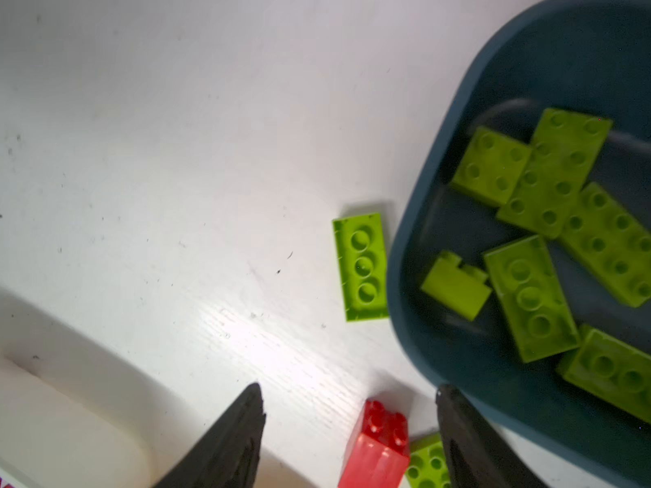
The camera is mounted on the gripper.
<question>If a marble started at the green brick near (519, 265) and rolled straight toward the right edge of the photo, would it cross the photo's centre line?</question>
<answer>No.</answer>
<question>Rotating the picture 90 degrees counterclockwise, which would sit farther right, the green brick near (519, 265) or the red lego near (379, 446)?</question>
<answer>The red lego.</answer>
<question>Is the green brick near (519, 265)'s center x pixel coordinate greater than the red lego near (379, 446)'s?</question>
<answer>Yes.</answer>
